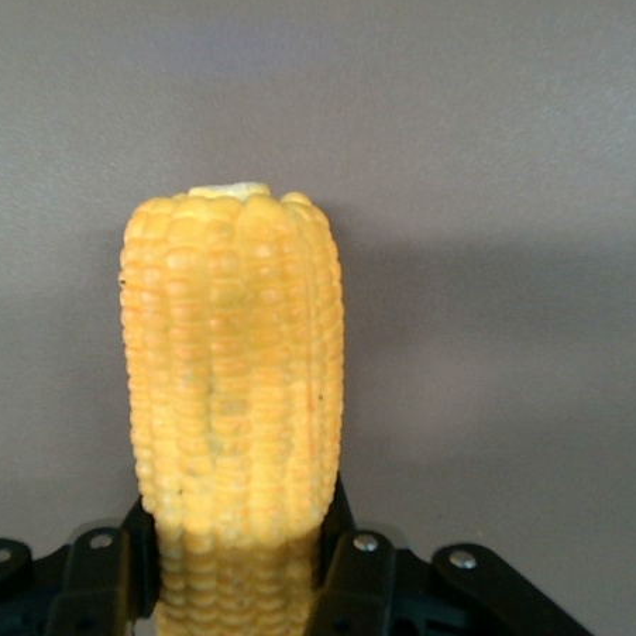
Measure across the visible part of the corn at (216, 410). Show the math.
Real span ~ 4.7 cm
Opposite edges: (132, 414), (342, 406)
Apparent span = sqrt((342 - 132)**2 + (414 - 406)**2) = 210 px
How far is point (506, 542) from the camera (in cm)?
16.7
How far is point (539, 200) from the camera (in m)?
0.15
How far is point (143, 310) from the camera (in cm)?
11.1
